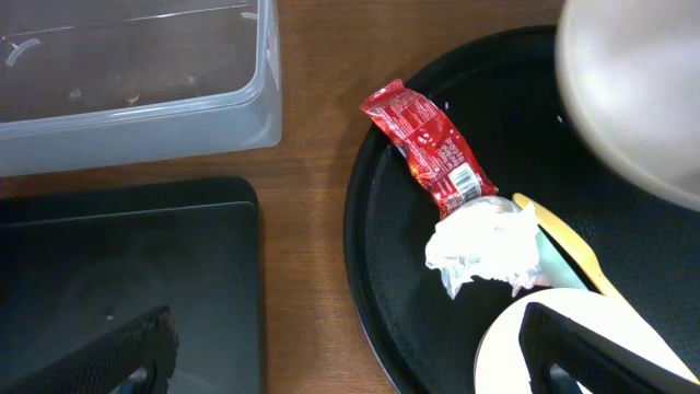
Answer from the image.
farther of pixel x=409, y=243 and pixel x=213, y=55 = Pixel x=213, y=55
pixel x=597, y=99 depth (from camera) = 23.6 cm
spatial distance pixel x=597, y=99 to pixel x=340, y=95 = 19.9 cm
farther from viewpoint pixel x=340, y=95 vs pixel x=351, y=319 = Pixel x=340, y=95
